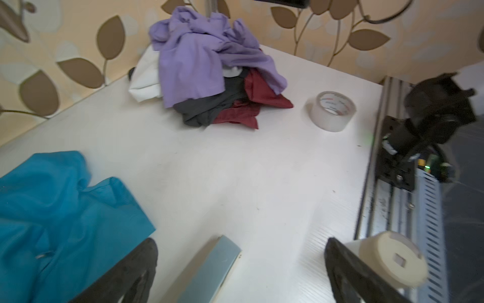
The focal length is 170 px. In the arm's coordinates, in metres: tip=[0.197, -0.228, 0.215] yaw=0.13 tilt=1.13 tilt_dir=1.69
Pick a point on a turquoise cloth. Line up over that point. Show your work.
Turquoise cloth: pixel (71, 227)
Spot straight below the gripper: (235, 277)
Error right in the picture ≈ -0.261 m
Error up in the picture ≈ 0.058 m
Picture right, in the arm's axes = (cos(yaw), sin(yaw)) = (cos(0.13), sin(0.13)) = (0.992, 0.130)
Picture up, in the arm's axes = (-sin(yaw), cos(yaw)) = (-0.130, 0.992)
Move = error right × picture right + error up × picture up = -0.261 × (0.992, 0.130) + 0.058 × (-0.130, 0.992) = (-0.266, 0.024) m
Target = tip + move = (0.197, -0.228) + (-0.266, 0.024) = (-0.069, -0.204) m
Length of the move = √((-0.266)² + 0.024²) = 0.267 m
Already lined up (within 0.02 m)? 0.267 ≥ 0.02, so no
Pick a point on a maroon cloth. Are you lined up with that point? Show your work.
Maroon cloth: pixel (242, 112)
Spot straight below the gripper: (235, 277)
Error right in the picture ≈ 0.012 m
Error up in the picture ≈ 0.319 m
Picture right, in the arm's axes = (cos(yaw), sin(yaw)) = (cos(0.13), sin(0.13)) = (0.992, 0.130)
Picture up, in the arm's axes = (-sin(yaw), cos(yaw)) = (-0.130, 0.992)
Move = error right × picture right + error up × picture up = 0.012 × (0.992, 0.130) + 0.319 × (-0.130, 0.992) = (-0.030, 0.318) m
Target = tip + move = (0.197, -0.228) + (-0.030, 0.318) = (0.167, 0.090) m
Length of the move = √((-0.030)² + 0.318²) = 0.319 m
Lined up (within 0.02 m)? 0.319 ≥ 0.02, so no
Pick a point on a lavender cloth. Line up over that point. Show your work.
Lavender cloth: pixel (197, 42)
Spot straight below the gripper: (235, 277)
Error right in the picture ≈ -0.096 m
Error up in the picture ≈ 0.400 m
Picture right, in the arm's axes = (cos(yaw), sin(yaw)) = (cos(0.13), sin(0.13)) = (0.992, 0.130)
Picture up, in the arm's axes = (-sin(yaw), cos(yaw)) = (-0.130, 0.992)
Move = error right × picture right + error up × picture up = -0.096 × (0.992, 0.130) + 0.400 × (-0.130, 0.992) = (-0.147, 0.384) m
Target = tip + move = (0.197, -0.228) + (-0.147, 0.384) = (0.050, 0.156) m
Length of the move = √((-0.147)² + 0.384²) = 0.411 m
Already lined up (within 0.02 m)? 0.411 ≥ 0.02, so no
